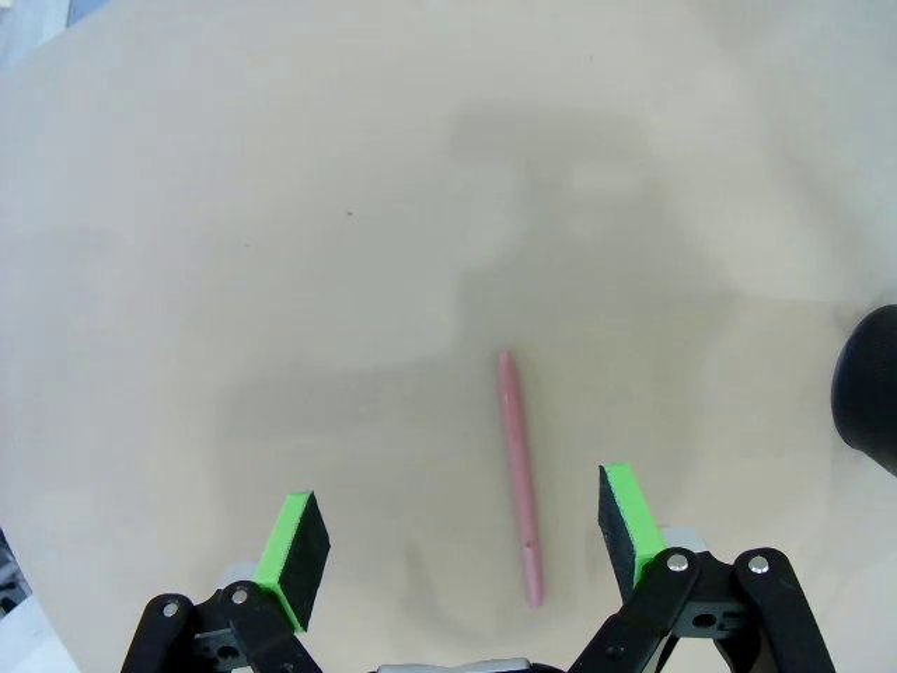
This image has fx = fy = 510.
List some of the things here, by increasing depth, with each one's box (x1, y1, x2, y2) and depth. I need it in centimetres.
black rounded object: [831, 304, 897, 475], 18.4 cm
pink pen: [499, 349, 544, 607], 22.7 cm

